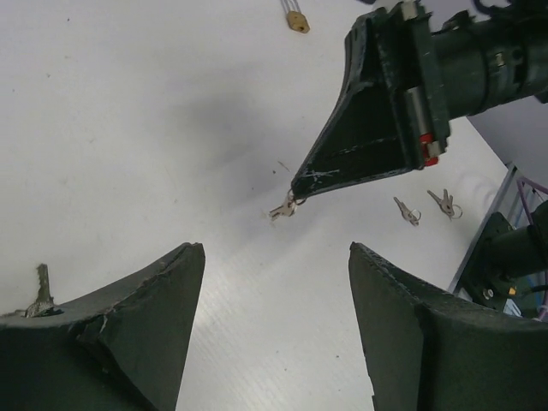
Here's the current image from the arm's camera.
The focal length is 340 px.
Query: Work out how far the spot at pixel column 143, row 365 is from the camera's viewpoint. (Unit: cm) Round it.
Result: ~9 centimetres
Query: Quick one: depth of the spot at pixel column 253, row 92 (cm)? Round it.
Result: ~38 centimetres
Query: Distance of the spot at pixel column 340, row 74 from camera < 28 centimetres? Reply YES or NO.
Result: NO
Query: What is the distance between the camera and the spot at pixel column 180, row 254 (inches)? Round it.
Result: ~5 inches
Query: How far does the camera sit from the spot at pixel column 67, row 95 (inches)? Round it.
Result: ~11 inches
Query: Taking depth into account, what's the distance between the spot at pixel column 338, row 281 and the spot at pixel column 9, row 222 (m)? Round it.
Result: ~0.27 metres
